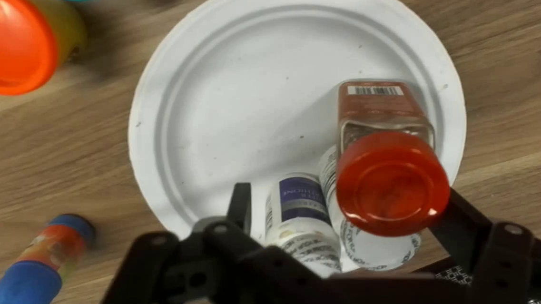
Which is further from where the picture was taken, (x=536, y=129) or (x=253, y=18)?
(x=536, y=129)

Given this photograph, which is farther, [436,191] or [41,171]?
[41,171]

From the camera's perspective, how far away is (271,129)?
243mm

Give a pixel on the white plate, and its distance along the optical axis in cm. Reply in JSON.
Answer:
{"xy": [255, 95], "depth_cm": 23.1}

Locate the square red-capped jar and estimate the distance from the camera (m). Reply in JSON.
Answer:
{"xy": [393, 184], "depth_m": 0.135}

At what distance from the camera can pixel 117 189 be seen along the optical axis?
0.26 meters

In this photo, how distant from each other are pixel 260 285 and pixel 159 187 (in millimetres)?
169

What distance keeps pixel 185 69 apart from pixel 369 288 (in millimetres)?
164

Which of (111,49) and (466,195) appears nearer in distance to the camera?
(111,49)

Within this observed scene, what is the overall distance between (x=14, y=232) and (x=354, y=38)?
0.962 ft

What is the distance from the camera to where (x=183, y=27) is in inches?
7.59

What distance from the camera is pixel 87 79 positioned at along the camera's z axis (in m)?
0.23

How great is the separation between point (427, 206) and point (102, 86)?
0.674ft

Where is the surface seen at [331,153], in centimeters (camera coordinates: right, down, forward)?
(4.2, 0.1, 23.9)

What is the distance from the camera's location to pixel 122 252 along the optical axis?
0.950 ft

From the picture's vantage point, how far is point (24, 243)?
0.28 meters

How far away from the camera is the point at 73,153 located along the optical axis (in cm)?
25.0

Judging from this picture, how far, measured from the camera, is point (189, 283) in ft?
0.37

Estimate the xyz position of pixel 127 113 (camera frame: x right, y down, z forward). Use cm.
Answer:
(-9.7, -2.6, 23.8)
